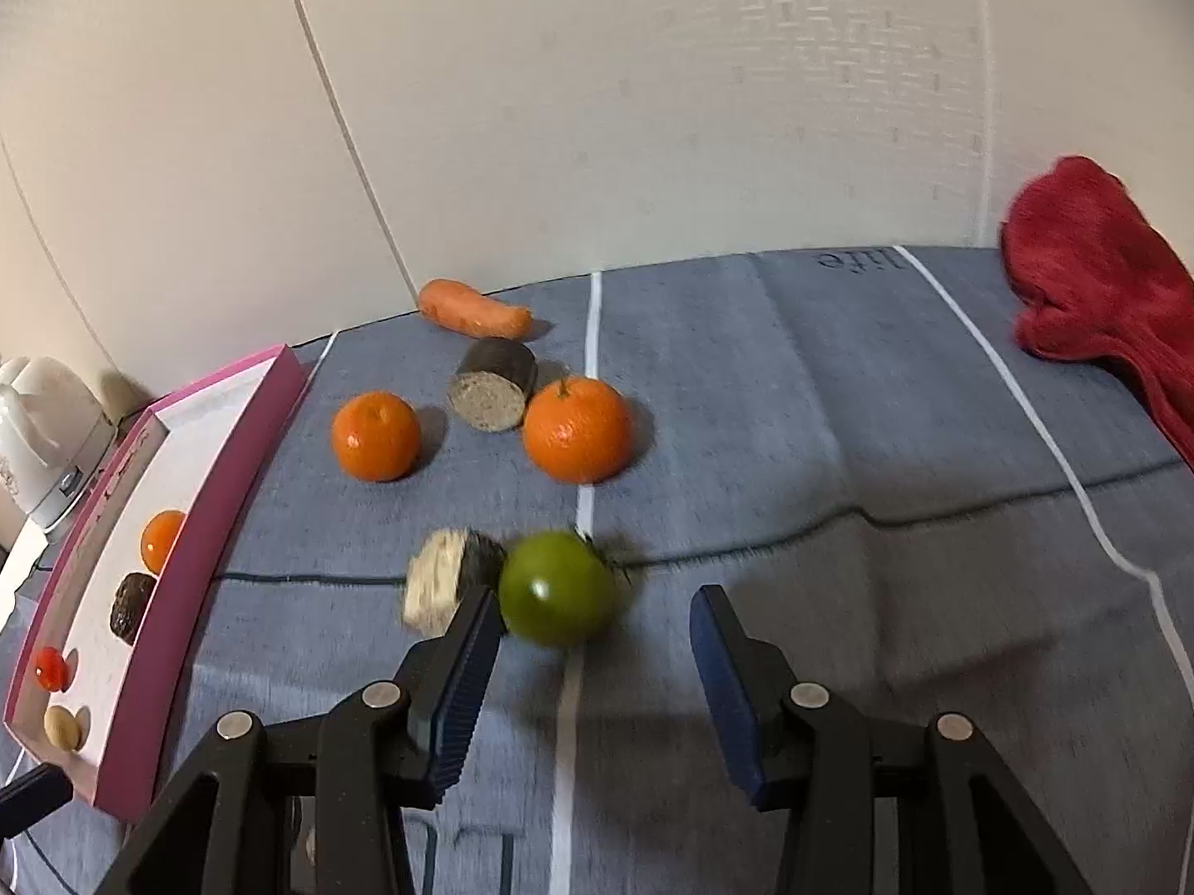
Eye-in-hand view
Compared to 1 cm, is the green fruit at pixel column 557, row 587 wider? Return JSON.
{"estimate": true}
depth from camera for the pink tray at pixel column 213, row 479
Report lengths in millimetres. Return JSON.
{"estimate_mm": 212}
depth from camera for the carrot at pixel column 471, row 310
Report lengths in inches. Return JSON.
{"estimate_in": 10.7}
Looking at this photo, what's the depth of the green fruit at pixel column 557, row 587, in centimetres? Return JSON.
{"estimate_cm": 13.1}
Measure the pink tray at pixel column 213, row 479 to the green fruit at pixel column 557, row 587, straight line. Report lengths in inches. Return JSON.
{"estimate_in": 8.1}
